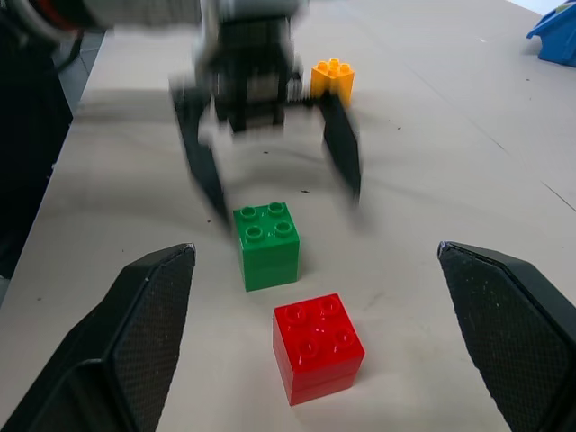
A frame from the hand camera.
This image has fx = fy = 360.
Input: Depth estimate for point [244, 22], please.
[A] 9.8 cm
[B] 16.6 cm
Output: B
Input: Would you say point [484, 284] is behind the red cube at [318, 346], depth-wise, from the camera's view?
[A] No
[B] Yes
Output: A
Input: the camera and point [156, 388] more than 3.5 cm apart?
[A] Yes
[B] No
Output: A
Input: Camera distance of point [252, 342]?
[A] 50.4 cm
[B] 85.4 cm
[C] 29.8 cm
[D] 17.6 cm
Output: D
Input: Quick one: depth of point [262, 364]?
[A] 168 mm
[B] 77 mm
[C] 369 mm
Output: A
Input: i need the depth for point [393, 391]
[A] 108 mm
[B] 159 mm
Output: B
